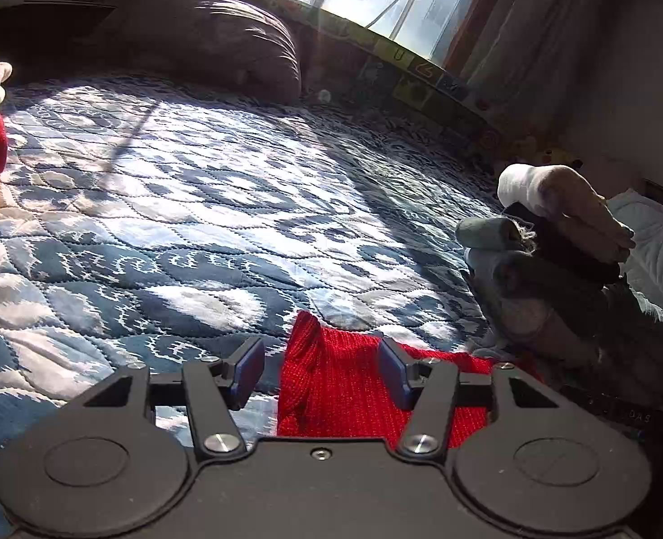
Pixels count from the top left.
Judging from the image, how far is the spot located at [334, 382] from pixel [436, 6]? I need it in m.
1.782 meters.
Pixel [152, 160] is how far from the blue patterned quilt located at [194, 211]? I need it in m.
0.118 meters.
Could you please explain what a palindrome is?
A palindrome is a word or phrase that reads the same forwards and backwards.
what is distance of the spot located at [334, 382] to the camera
I need it in m.
0.195 meters.
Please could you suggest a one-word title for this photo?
Laundry
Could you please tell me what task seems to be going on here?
A gripper seems to be handling or folding clothing on a bed.
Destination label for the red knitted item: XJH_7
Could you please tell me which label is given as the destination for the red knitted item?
The destination label for the red knitted item is XJH_7.
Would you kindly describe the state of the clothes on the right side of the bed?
Piled up in a heap
